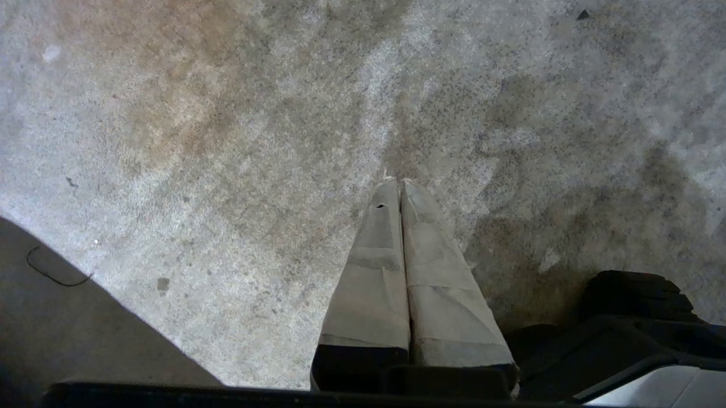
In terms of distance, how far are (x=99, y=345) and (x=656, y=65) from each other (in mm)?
881

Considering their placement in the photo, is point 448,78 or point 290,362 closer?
point 448,78

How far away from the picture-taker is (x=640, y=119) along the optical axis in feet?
1.556

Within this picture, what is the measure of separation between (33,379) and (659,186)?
976 millimetres

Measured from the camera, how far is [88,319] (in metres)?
0.556

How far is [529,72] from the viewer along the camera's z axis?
1.533ft

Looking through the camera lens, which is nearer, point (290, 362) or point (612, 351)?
point (612, 351)

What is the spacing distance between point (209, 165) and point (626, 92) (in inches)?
22.07

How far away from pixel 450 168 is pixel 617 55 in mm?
250

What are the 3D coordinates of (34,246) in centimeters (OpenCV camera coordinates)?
(-48.4, 5.3, 53.6)

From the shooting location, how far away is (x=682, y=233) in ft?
1.655

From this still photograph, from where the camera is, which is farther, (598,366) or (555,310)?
(555,310)

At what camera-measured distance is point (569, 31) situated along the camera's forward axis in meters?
0.455

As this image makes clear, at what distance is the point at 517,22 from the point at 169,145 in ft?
1.589

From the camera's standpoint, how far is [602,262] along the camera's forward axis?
51.7 centimetres

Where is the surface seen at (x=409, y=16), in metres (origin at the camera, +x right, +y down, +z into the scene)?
(0.059, -0.244, 0.459)

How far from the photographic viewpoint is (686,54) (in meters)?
0.456

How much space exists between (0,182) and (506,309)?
74.9 centimetres

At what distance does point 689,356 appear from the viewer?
0.279 metres

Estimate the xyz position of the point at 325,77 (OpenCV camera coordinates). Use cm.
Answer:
(-4.8, -17.3, 47.7)

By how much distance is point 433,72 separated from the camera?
0.471m
